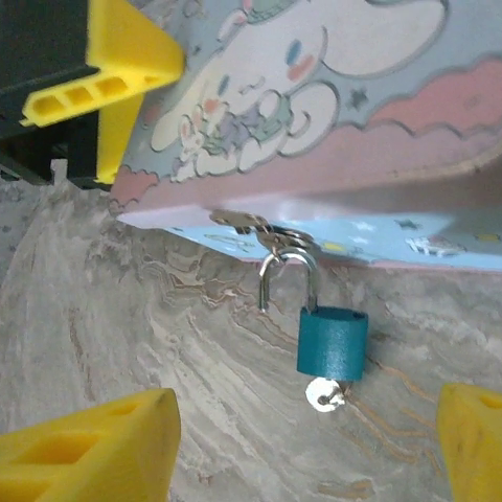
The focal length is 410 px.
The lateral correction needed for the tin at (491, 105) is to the right.
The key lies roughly 71 mm from the fingertips.
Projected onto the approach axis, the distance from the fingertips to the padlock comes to 42 mm.
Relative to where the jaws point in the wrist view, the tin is 65 mm up.
